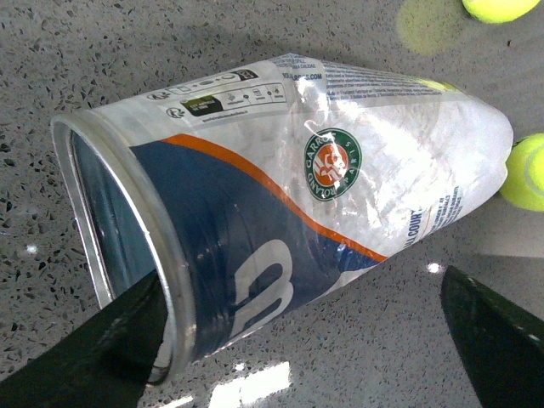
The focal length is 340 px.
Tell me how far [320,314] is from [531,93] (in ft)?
1.261

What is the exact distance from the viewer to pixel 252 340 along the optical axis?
6.51 inches

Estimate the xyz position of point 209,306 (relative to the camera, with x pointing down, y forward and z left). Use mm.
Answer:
(25, 86, 16)

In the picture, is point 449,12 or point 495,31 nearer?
point 449,12

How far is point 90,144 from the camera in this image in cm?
7.8

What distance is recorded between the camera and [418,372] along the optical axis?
23.8 cm

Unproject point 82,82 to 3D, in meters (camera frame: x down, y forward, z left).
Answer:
(-0.049, 0.129, 0.073)

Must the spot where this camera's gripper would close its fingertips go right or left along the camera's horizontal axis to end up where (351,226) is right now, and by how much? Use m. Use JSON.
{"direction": "right", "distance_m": 0.021}

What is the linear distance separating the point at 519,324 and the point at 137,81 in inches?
6.00

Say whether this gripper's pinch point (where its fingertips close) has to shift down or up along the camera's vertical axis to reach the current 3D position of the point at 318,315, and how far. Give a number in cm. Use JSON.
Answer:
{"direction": "down", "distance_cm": 3.8}

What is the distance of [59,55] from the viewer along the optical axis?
12.6 cm

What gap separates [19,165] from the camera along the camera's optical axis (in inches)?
4.60

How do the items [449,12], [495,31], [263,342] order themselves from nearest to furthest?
[263,342], [449,12], [495,31]

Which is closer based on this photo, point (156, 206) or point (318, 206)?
point (156, 206)

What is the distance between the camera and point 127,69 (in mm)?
139

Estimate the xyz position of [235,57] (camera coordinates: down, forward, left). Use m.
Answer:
(-0.076, 0.170, 0.018)

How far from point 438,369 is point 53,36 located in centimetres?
30.4

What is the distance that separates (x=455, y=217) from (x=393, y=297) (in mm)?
74

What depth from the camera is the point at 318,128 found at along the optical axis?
11.8 cm

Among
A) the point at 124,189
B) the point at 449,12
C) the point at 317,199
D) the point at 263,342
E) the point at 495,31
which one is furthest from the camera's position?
the point at 495,31

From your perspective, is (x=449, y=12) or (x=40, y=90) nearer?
(x=40, y=90)

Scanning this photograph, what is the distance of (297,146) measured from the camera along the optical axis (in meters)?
0.112

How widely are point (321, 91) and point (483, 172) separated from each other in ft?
0.369

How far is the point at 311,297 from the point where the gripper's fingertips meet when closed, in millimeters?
28

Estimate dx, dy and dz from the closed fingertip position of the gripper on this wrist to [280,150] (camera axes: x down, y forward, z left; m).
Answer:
(-0.040, 0.005, 0.006)

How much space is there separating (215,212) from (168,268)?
0.019m

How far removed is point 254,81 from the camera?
11.4 centimetres
